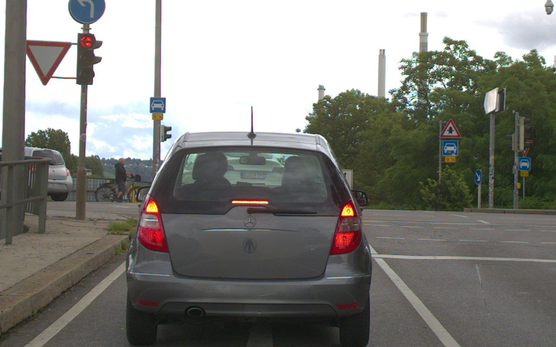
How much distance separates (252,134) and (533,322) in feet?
11.2

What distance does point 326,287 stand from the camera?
29.7ft

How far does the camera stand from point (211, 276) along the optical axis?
9.02 meters

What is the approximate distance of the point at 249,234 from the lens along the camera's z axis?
9.04 meters

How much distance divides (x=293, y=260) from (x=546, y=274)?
25.7ft

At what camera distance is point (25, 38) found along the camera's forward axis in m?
18.7

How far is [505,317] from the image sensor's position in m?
11.9

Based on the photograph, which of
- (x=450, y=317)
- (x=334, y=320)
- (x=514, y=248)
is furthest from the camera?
(x=514, y=248)

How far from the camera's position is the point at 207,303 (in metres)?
8.94

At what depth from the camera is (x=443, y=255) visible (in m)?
18.9

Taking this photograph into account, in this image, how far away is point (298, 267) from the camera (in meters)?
9.00

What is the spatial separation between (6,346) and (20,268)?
3.89m

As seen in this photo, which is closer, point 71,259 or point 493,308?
point 493,308

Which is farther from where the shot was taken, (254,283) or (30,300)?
(30,300)

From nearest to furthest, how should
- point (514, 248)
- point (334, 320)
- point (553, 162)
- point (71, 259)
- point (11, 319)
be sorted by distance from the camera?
1. point (334, 320)
2. point (11, 319)
3. point (71, 259)
4. point (514, 248)
5. point (553, 162)

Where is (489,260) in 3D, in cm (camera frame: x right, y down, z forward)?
(288, 117, 1815)

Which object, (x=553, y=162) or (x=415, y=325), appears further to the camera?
(x=553, y=162)

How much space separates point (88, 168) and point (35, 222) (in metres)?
17.7

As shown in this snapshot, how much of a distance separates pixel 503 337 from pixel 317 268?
88.4 inches

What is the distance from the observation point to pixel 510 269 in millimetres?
16830

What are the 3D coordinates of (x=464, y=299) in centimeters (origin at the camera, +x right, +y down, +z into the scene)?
(184, 123, 1317)

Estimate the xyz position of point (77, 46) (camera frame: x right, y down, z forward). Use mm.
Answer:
(-3333, -2097, 22288)

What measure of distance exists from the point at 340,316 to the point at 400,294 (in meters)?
4.58
